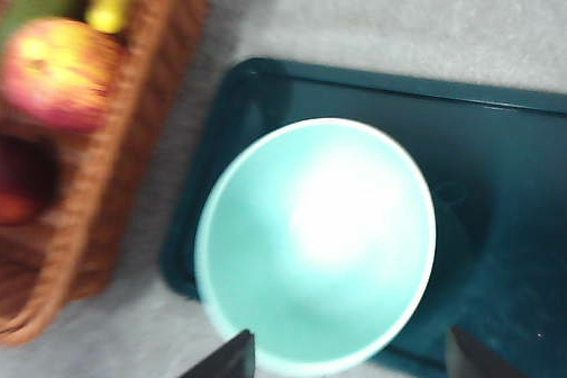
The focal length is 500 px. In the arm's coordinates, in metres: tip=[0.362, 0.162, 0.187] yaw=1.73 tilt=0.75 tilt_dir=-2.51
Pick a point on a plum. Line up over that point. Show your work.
Plum: at (5, 180)
Going straight down, the gripper lands at: (463, 361)
Offset right in the picture ≈ -0.269 m
Offset up in the picture ≈ 0.108 m
Picture right, in the arm's axes = (cos(yaw), sin(yaw)) = (cos(1.73), sin(1.73)) = (-0.159, 0.987)
Picture up, in the arm's axes = (-sin(yaw), cos(yaw)) = (-0.987, -0.159)
Move = offset right · picture right + offset up · picture up = -0.269 · (-0.159, 0.987) + 0.108 · (-0.987, -0.159) = (-0.064, -0.283) m
Target = tip + move = (0.362, 0.162) + (-0.064, -0.283) = (0.298, -0.121) m
Length of the move = √((-0.064)² + (-0.283)²) = 0.290 m
Already lined up (within 0.02 m)? 0.290 ≥ 0.02, so no
